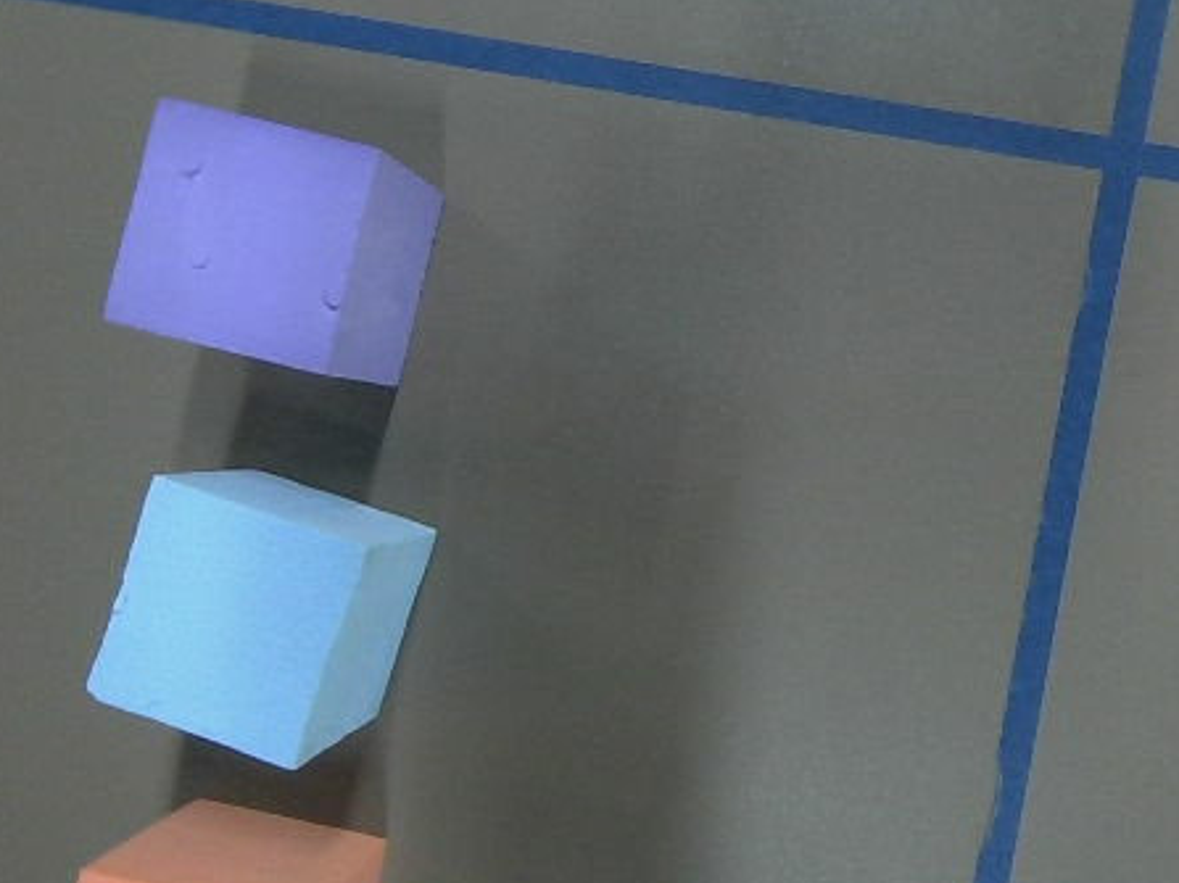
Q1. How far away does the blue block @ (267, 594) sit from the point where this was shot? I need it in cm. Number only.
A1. 30.7

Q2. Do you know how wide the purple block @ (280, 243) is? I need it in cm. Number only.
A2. 8.0

